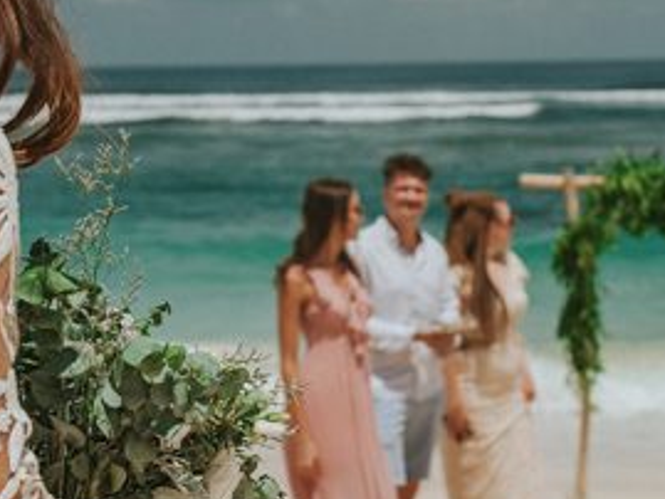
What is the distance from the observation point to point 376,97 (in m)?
61.2

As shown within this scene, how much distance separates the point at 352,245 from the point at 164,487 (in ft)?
18.9

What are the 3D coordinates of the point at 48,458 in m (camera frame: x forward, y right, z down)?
(1.98, -0.36, 0.27)

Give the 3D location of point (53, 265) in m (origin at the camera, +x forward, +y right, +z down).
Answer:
(2.08, -0.37, 0.02)

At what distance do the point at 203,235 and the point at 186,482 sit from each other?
2796 cm

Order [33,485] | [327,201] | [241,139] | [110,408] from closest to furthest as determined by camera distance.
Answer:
[33,485], [110,408], [327,201], [241,139]

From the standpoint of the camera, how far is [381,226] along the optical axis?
8.04m

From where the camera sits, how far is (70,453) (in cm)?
200

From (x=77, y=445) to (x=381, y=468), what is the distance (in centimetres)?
517

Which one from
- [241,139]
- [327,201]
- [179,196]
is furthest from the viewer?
[241,139]

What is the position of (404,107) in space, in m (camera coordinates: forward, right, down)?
(53.28, 2.50, -4.93)

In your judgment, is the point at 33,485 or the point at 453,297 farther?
the point at 453,297

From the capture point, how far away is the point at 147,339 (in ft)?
6.75

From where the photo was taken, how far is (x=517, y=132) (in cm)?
4467

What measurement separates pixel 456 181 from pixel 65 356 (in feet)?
112

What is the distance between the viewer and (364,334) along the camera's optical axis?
7.11m

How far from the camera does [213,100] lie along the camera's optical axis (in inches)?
2250

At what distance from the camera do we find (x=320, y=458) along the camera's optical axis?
6.97 meters

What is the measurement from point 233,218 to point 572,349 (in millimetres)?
22320

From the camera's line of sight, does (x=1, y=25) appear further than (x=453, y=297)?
No

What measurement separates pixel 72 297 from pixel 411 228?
5945mm

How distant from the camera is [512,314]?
803 centimetres

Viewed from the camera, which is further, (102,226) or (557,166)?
(557,166)
